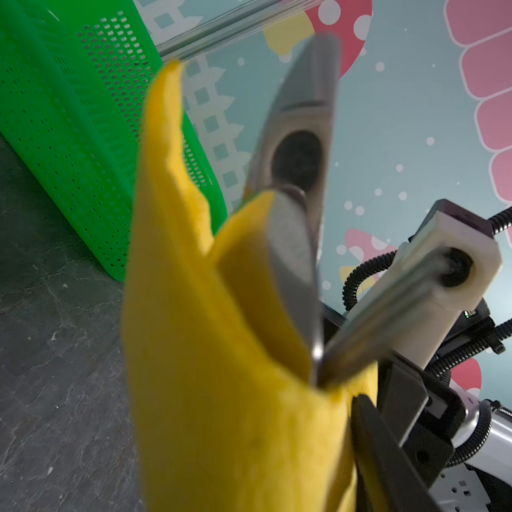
[INFO] left-right and up-down from the gripper's centerline to the green basket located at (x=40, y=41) (cm; use signs: + is right and down): [-18.2, -12.0]
[INFO] approach-axis distance from the gripper tips to the green basket (cm): 18.6
